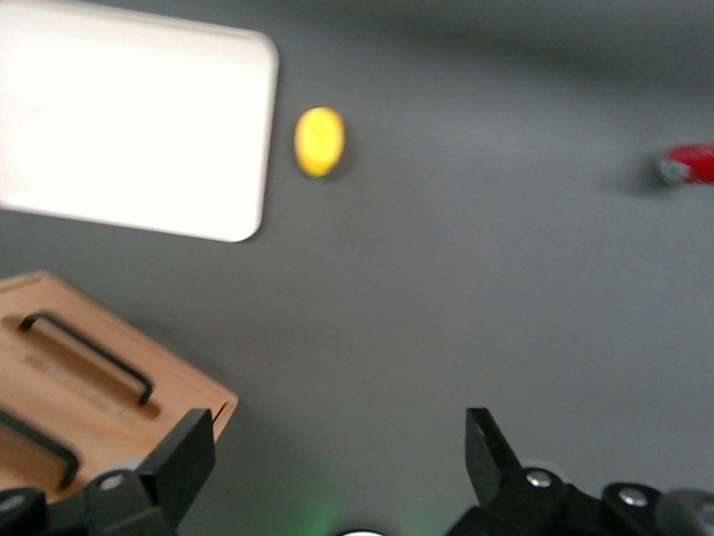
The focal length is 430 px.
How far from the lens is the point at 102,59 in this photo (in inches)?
21.84

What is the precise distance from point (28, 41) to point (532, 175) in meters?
0.69

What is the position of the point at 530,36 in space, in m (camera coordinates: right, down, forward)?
(0.216, -0.298, 0.547)

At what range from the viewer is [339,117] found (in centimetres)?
57.0

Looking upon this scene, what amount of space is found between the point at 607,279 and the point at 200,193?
0.59 metres

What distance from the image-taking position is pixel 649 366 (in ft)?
2.12

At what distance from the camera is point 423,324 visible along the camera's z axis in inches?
24.87

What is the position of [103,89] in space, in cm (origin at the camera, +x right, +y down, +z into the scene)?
(-34.2, -23.6, 56.2)

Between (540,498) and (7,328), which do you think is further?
(7,328)

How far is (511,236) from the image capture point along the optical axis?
603 millimetres

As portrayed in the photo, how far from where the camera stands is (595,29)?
0.55m

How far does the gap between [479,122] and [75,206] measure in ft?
1.86

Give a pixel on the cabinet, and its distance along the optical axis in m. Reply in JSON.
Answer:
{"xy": [77, 391], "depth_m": 0.475}

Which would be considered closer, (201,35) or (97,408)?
(97,408)

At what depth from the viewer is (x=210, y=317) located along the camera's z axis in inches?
24.83

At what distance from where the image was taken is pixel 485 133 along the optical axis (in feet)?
1.88

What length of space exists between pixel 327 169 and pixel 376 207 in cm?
8.7

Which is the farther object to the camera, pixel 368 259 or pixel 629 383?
pixel 629 383
